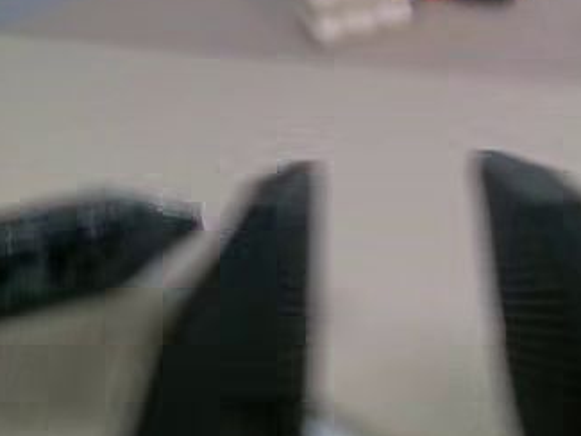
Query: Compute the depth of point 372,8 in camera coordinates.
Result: The depth is 0.528 meters.
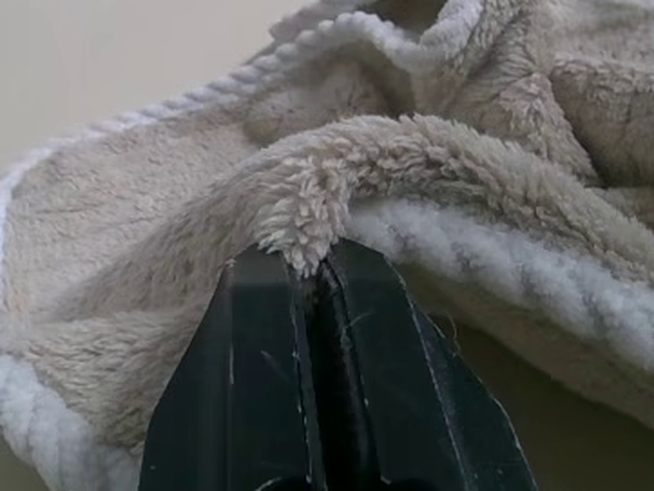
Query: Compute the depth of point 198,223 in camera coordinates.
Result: The depth is 0.109 meters.
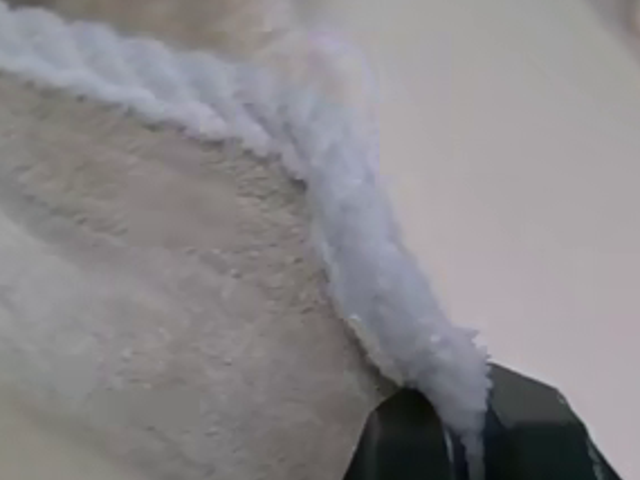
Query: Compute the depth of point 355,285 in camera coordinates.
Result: The depth is 0.080 meters.
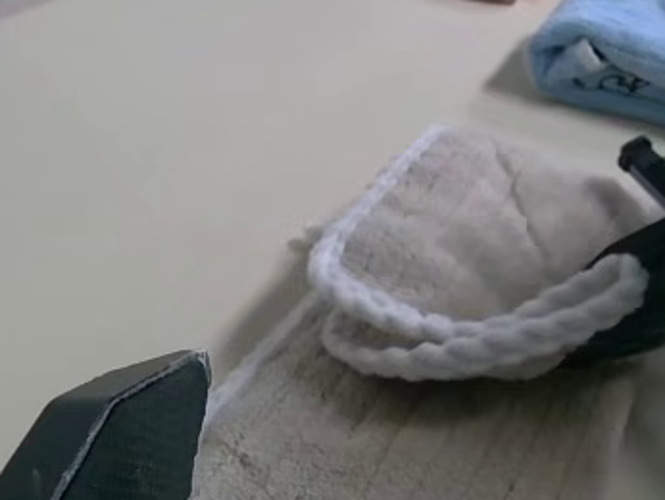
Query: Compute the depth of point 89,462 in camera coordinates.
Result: The depth is 0.069 meters.
